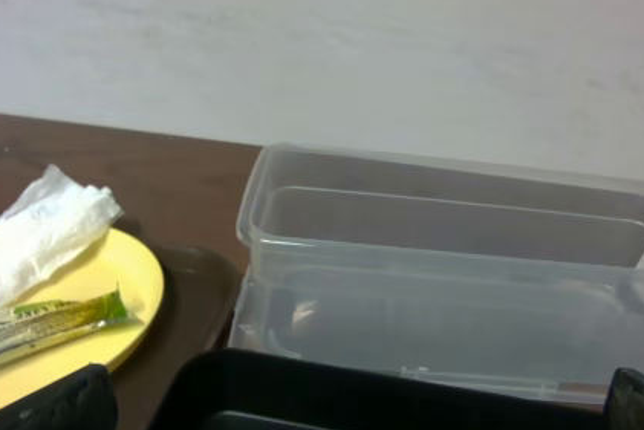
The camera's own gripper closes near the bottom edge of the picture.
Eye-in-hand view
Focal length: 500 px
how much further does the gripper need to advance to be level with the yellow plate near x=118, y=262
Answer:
Around 0.247m forward.
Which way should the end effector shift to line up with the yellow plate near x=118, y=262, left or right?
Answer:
Left, no doubt.
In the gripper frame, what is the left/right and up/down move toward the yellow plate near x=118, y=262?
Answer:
Move the gripper 0.174m left and 0.102m down.
